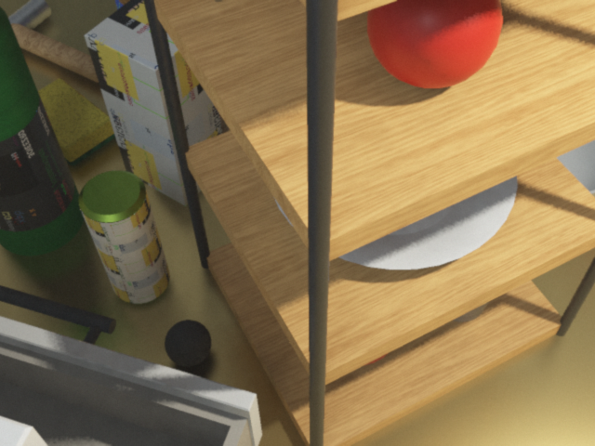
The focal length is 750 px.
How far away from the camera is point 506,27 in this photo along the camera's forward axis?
17.56 inches

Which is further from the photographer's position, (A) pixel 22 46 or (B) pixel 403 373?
(A) pixel 22 46

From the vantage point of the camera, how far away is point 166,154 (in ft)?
2.320

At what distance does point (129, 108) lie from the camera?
2.252 feet

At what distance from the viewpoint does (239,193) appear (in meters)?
0.561

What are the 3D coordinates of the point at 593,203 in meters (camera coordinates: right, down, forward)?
(0.219, -0.015, 0.551)

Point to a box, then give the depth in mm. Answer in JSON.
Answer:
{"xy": [145, 100], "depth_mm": 660}

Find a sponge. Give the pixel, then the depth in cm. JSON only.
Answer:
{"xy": [75, 121], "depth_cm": 79.4}

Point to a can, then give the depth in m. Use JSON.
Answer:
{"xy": [125, 235], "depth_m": 0.608}

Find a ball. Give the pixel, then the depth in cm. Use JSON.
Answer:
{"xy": [188, 343], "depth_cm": 63.0}

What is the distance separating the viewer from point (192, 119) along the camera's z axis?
698 mm

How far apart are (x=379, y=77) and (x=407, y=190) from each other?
8.2 cm

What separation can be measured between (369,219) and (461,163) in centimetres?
6.0

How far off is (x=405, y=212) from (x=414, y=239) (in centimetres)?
15.7

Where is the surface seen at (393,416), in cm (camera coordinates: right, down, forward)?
(7.9, 15.9, 61.4)

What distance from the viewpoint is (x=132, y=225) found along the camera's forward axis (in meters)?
0.603

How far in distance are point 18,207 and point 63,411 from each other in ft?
0.705

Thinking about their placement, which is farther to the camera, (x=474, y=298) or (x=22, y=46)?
(x=22, y=46)

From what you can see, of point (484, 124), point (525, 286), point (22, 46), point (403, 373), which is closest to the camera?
point (484, 124)

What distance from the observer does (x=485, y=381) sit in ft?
2.115

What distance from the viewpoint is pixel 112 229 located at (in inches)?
23.52
